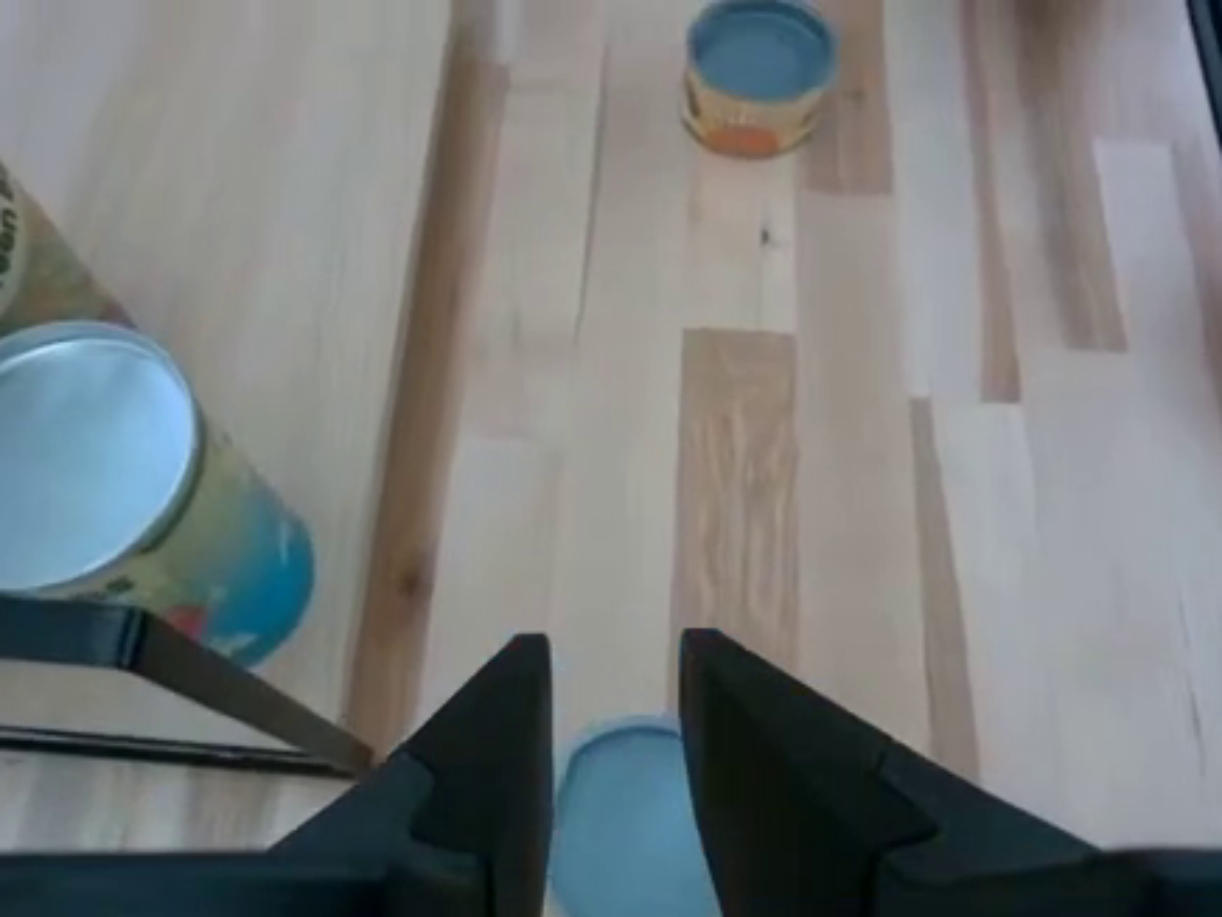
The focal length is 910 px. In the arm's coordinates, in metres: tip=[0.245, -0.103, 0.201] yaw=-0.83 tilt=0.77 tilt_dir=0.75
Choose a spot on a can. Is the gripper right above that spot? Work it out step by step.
Can: pixel (626, 839)
Where the gripper would land: (579, 813)
Offset right in the picture ~ 0.013 m
Offset up in the picture ~ -0.006 m
Picture right, in the arm's axes = (cos(yaw), sin(yaw)) = (cos(-0.83), sin(-0.83)) = (0.675, -0.738)
Picture up, in the arm's axes = (-sin(yaw), cos(yaw)) = (0.738, 0.675)
Move = offset right * picture right + offset up * picture up = 0.013 * (0.675, -0.738) + (-0.006) * (0.738, 0.675) = (0.004, -0.014) m
Target = tip + move = (0.245, -0.103) + (0.004, -0.014) = (0.249, -0.117) m
Distance to move = sqrt(0.004**2 + (-0.014)**2) = 0.015 m
Lined up (within 0.02 m)? 0.015 < 0.02, so yes
